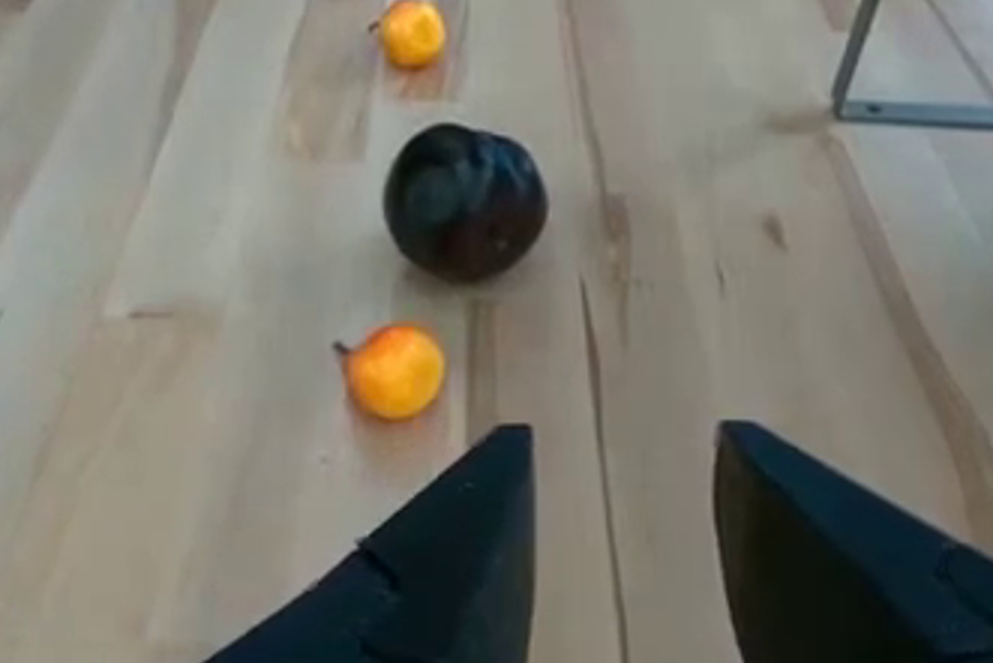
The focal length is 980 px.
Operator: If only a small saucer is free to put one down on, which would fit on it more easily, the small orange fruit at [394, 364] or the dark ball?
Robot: the small orange fruit
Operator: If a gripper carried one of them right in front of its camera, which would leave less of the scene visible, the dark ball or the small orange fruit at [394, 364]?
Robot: the dark ball
